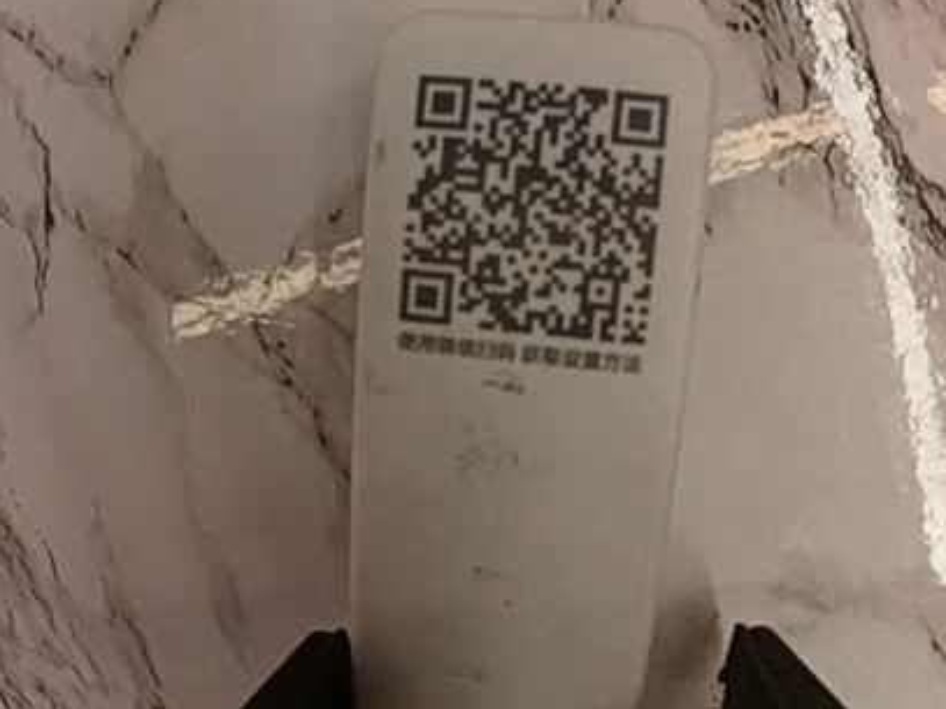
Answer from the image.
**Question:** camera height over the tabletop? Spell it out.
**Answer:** ten centimetres

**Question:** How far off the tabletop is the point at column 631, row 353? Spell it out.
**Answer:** two centimetres

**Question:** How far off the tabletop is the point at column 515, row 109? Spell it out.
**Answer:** two centimetres

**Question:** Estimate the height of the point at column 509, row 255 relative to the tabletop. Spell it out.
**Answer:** two centimetres

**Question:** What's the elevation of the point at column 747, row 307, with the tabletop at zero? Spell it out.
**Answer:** zero centimetres

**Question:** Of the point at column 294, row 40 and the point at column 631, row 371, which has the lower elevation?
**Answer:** the point at column 294, row 40

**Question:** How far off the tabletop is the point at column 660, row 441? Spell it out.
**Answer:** two centimetres

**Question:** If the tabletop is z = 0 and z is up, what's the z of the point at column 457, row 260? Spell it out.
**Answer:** two centimetres

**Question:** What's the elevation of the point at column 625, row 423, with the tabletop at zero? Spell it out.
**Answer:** two centimetres

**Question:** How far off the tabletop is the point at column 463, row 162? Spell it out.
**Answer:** two centimetres

